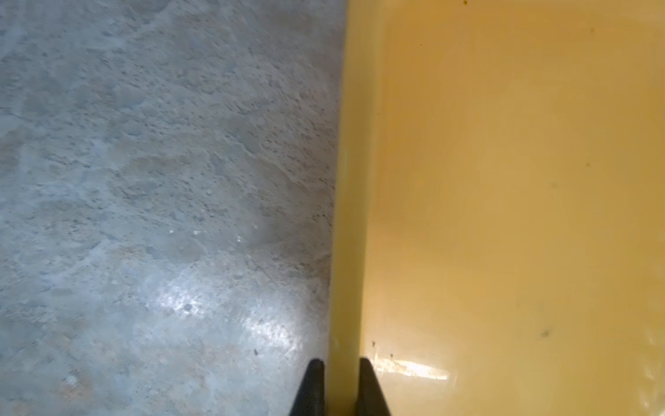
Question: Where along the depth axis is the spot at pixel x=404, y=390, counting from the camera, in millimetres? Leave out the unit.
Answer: 156

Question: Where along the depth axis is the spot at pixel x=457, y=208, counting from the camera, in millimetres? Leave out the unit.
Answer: 140

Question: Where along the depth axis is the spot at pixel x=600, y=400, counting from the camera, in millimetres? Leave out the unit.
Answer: 162

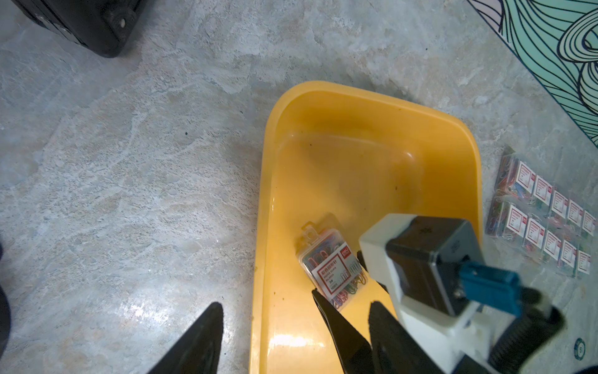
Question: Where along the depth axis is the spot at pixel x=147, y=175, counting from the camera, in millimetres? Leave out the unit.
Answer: 191

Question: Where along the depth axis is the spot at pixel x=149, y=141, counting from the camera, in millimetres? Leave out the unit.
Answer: 192

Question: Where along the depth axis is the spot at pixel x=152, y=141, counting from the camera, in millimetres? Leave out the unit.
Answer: 193

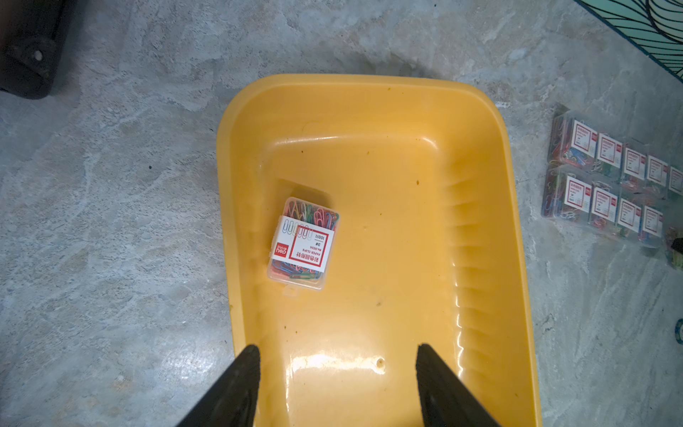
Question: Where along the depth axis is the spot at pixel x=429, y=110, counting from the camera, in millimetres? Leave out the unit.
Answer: 233

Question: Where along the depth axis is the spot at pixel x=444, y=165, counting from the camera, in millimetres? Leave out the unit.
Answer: 275

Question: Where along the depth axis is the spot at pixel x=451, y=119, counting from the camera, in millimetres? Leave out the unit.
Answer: 241

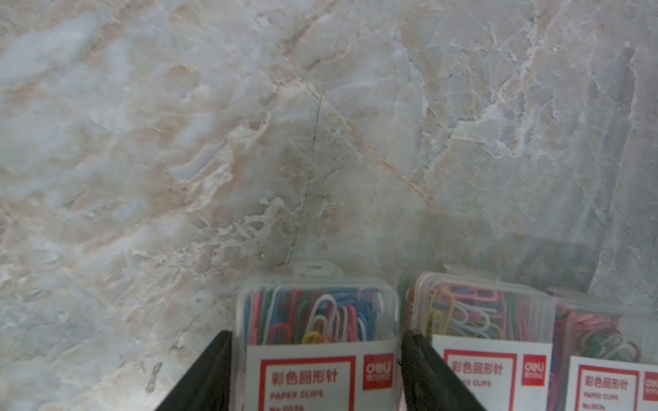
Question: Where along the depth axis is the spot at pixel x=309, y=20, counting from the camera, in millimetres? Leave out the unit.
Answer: 109

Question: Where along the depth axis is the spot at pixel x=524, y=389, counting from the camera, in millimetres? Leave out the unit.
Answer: 106

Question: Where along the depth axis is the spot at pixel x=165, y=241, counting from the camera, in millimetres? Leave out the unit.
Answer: 98

